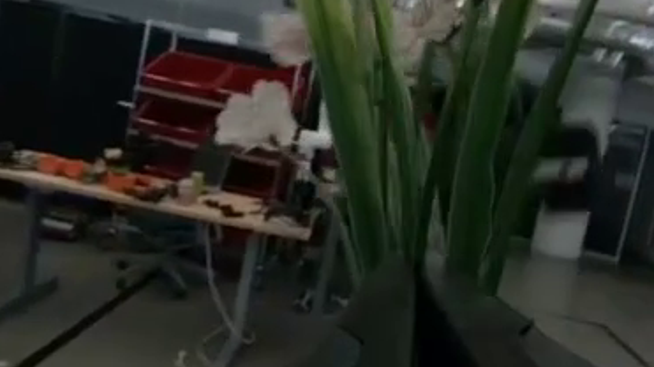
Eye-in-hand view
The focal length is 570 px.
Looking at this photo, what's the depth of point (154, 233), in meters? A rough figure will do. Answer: 4.0 m
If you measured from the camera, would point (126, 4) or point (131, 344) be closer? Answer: Point (131, 344)
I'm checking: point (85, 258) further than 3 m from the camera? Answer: Yes
